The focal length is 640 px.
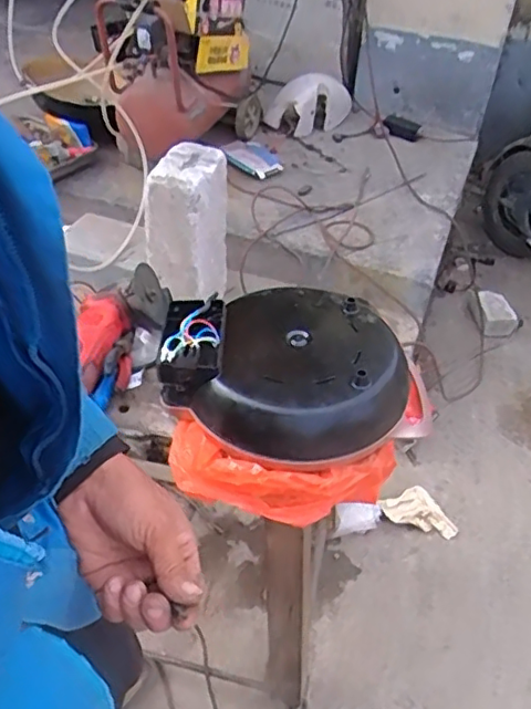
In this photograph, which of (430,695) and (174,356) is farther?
(430,695)

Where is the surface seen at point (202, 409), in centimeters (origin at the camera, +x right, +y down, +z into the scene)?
(-8.4, 7.5, 86.5)

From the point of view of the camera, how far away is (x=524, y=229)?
2.576 metres

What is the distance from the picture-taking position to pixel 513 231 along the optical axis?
270.0cm

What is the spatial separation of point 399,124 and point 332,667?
204.8 cm

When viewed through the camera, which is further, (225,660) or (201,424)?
(225,660)

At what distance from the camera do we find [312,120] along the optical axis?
247.7 centimetres

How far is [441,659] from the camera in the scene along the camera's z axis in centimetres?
141.4

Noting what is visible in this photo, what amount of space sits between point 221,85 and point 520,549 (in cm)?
172.1

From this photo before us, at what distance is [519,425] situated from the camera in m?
1.911

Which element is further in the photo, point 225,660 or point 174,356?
point 225,660

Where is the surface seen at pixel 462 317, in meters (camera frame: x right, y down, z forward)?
(0.724, -0.133, 2.322)

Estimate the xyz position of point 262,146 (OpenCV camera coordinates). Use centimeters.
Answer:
(-0.9, -76.0, 235.7)

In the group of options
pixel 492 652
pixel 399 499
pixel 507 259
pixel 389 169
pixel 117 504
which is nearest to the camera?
pixel 117 504

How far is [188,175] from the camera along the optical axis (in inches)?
58.67

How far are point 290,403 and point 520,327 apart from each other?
5.855 ft

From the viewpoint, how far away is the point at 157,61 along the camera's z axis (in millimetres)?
1896

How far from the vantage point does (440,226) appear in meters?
1.989

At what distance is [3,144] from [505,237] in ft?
9.171

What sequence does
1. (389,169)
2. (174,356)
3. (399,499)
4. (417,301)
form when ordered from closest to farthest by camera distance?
(174,356) → (399,499) → (417,301) → (389,169)

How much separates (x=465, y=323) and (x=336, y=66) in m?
1.169

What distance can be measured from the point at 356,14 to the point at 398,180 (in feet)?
2.714

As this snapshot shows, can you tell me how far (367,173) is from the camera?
224.8cm
